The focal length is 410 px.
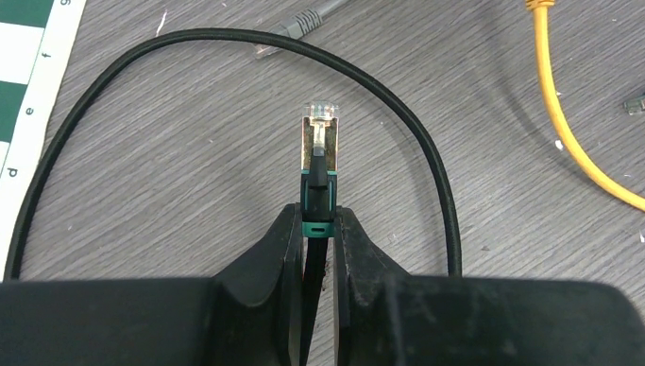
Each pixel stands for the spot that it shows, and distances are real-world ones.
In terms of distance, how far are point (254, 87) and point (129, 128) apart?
2.99 inches

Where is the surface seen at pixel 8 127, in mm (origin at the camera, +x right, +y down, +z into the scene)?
(-185, -33, 238)

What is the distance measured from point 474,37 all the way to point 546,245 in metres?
0.12

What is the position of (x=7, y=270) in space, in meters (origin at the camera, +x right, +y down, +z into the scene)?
(-0.173, 0.048, 0.223)

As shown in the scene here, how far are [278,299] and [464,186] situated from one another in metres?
0.17

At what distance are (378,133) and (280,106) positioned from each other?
0.06 metres

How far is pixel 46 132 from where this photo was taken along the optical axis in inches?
9.33

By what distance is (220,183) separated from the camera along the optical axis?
0.23 m

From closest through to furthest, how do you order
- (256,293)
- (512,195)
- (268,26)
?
(256,293), (512,195), (268,26)

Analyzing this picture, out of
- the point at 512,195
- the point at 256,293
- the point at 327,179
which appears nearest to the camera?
the point at 256,293

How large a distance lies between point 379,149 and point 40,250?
0.643 ft

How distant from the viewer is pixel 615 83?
22.2cm

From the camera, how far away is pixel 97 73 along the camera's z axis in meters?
0.24

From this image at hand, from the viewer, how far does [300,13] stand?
0.23 m

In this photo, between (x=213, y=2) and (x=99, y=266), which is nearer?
(x=99, y=266)

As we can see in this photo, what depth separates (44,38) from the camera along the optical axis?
24.6cm

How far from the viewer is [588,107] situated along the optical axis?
22.0 cm

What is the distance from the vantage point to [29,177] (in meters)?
0.23

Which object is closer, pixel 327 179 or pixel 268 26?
pixel 327 179

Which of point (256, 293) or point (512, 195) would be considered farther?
point (512, 195)

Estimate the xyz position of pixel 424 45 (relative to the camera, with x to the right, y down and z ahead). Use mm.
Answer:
(59, -79, 232)

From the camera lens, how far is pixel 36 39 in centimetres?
24.6
